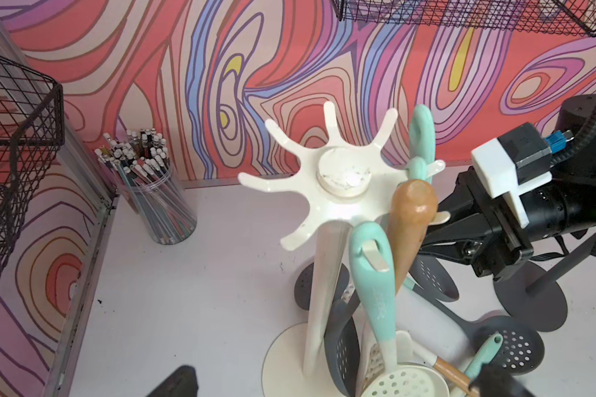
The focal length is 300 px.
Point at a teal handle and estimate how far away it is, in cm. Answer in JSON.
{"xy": [375, 284], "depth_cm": 13.6}
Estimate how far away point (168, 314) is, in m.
0.48
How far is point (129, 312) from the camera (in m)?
0.48
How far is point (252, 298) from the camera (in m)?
0.52
